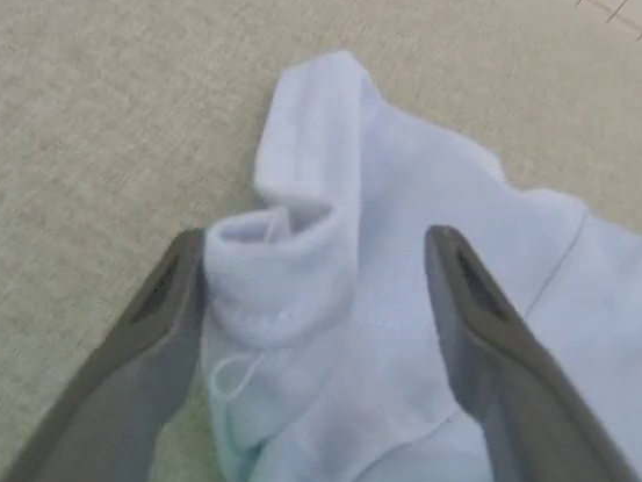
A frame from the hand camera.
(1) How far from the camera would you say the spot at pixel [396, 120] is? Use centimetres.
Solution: about 18.8 cm
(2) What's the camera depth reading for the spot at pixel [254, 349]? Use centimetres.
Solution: about 10.9 cm
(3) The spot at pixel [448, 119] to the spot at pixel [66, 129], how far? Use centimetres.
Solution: about 13.1 cm
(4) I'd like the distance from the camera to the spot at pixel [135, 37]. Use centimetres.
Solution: about 18.5 cm
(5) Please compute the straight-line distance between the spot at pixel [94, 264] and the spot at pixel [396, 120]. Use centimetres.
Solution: about 10.5 cm
